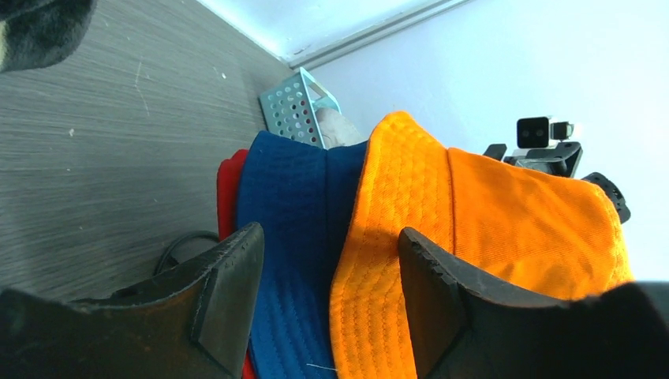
Input: To narrow the gripper's gap from the blue hat at (x=300, y=178), is a move to the left or to the right needed?
Output: Left.
Input: For the blue hat at (x=300, y=178) to end up at the orange hat at (x=528, y=223), does it shift right or left?
Output: Right.
Input: Is a 3 inches forward movement of the gripper going to undershoot the blue hat at (x=300, y=178) with the fingertips?
Output: Nope.
